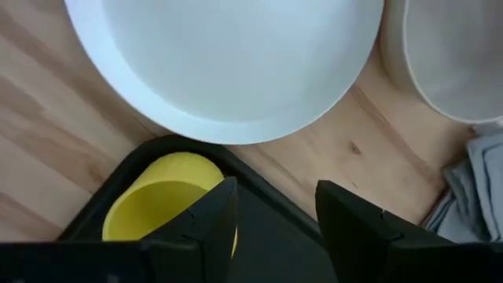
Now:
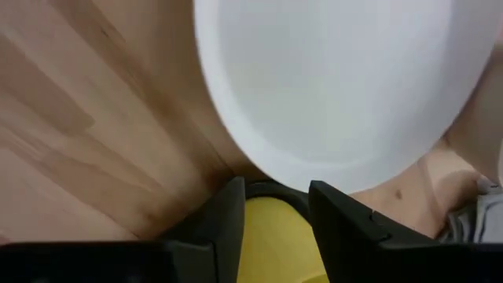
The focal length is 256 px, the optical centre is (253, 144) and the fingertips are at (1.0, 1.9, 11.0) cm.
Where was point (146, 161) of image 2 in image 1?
[85, 132]
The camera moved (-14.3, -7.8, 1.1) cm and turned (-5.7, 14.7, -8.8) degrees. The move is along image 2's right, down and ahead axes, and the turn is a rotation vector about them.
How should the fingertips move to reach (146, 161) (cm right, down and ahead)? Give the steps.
Match in image 1: (85, 132)
Lens distortion: small
Without the rotation = (85, 132) rotated by (5.7, -14.7, 8.8) degrees = (-28, 61)
Disparity in x = -28 − 146 = -174 px
Pixels from centre = -28 − 253 = -281 px
Depth = (focal length × move right − pixels from centre × move ahead) ÷ disparity = (256 × (-14.3) − (-281) × 1.1) ÷ (-174) = (-3660.8 − (-309.1)) ÷ (-174) = -3351.7 ÷ (-174) = 19.3 cm
Right of the camera = (x − centre x) × depth ÷ focal length = (146 − 253) × 19.3 ÷ 256 = -8.1 cm
Down from the camera = (y − centre y) × depth ÷ focal length = (161 − 144) × 19.3 ÷ 256 = 1.3 cm
From the fingertips = (right, down, depth) − fingertips = (-8.1, 1.3, 19.3) − (1.0, 1.9, 11.0) = (-9.1, -0.6, 8.3) cm
Would closing now pinch that exact spot? no
